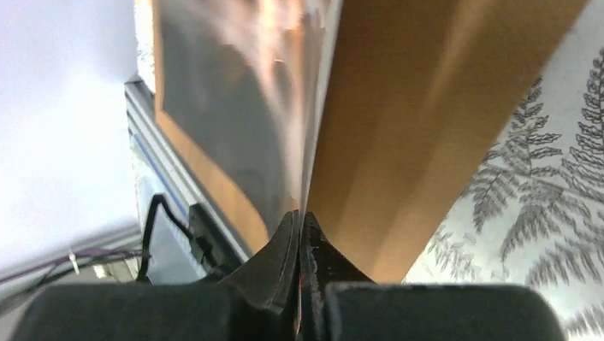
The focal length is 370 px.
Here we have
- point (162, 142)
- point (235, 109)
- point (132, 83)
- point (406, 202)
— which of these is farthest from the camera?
point (132, 83)

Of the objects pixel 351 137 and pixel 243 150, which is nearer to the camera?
pixel 351 137

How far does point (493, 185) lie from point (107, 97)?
47.6 cm

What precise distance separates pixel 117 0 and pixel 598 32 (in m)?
0.439

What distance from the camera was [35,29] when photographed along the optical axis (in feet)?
1.227

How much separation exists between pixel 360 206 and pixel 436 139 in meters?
0.057

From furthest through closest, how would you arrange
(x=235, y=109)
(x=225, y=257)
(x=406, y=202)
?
(x=225, y=257), (x=235, y=109), (x=406, y=202)

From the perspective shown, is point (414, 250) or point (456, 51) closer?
point (456, 51)

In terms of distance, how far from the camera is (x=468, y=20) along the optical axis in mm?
120

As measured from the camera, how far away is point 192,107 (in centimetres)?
31.2

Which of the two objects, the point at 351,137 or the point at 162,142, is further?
the point at 162,142

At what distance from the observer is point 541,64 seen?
0.107 m

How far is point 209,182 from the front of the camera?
332mm

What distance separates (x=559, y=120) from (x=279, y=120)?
0.472 feet

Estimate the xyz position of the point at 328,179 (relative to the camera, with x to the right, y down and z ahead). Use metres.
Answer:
(0.014, 0.005, 0.197)

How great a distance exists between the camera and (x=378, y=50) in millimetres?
151

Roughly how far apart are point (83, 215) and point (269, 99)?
19.05 inches

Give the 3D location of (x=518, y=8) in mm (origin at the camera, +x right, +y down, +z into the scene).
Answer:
(63, -47, 108)

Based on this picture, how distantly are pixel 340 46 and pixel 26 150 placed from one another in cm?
45.7

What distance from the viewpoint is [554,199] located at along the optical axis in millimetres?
116

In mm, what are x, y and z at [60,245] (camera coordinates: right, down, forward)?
(-382, 119, 578)

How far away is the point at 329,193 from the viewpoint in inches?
7.84

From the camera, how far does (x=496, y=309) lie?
0.032 meters
